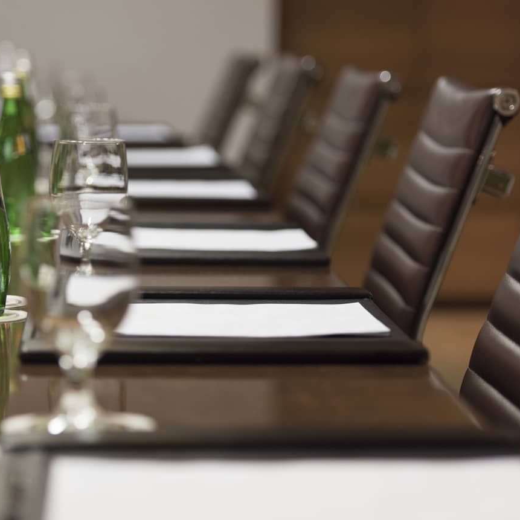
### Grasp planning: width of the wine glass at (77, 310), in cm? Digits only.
7

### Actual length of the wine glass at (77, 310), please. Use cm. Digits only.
15

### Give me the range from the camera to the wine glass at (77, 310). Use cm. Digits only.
113

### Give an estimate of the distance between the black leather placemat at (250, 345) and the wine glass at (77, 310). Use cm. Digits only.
25

